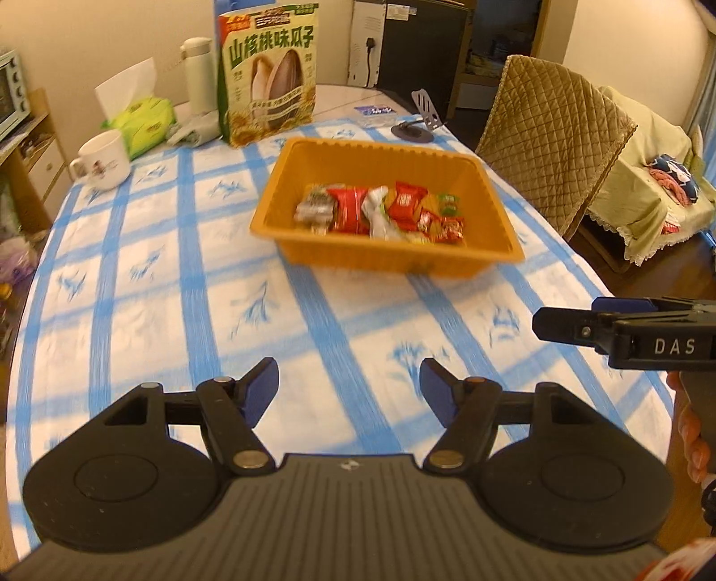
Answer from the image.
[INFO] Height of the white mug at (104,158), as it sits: 0.08 metres
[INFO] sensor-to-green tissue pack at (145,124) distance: 0.49 metres
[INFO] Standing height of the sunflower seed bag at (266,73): 0.23 metres
